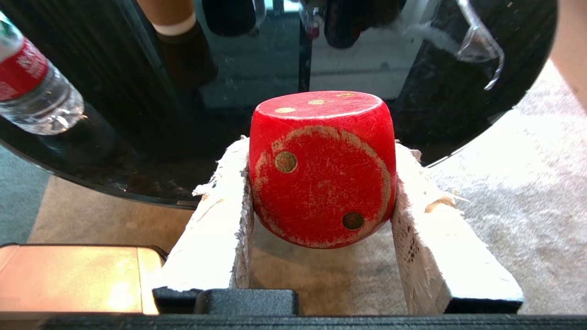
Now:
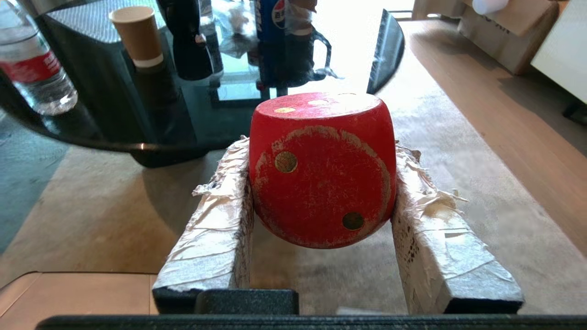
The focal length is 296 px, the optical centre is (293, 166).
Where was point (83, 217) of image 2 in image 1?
[107, 196]
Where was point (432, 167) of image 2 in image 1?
[511, 138]
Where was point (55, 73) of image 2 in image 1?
[43, 76]
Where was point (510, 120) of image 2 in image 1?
out of view
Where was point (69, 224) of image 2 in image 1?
[94, 205]
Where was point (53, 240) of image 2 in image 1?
[80, 225]
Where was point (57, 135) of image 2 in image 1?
[66, 174]
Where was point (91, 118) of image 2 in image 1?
[111, 141]
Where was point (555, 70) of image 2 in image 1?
out of view
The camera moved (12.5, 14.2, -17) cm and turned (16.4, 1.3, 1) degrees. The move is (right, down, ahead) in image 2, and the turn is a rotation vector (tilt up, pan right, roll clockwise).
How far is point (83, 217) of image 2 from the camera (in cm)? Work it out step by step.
In image 1: (107, 196)
Lens distortion: small
With the camera's turn undone = (107, 196) rotated by (-16.4, -1.3, -1) degrees = (84, 292)
Parallax in y = 292 - 217 = 75 px
Pixels from centre = 292 - 166 = 126 px
Depth = (focal length * move down - pixels from centre * move ahead) / parallax = (296 * 14.2 - 126 * (-17)) / 75 = (4203.2 - (-2142)) / 75 = 6345.2 / 75 = 84.6 cm
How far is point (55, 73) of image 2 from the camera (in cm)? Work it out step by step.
In image 1: (43, 76)
Lens distortion: small
With the camera's turn undone = (43, 76) rotated by (-16.4, -1.3, -1) degrees = (41, 167)
Parallax in y = 167 - 73 = 94 px
Pixels from centre = 167 - 166 = 1 px
Depth = (focal length * move down - pixels from centre * move ahead) / parallax = (296 * 14.2 - 1 * (-17)) / 94 = (4203.2 - (-17)) / 94 = 4220.2 / 94 = 44.9 cm
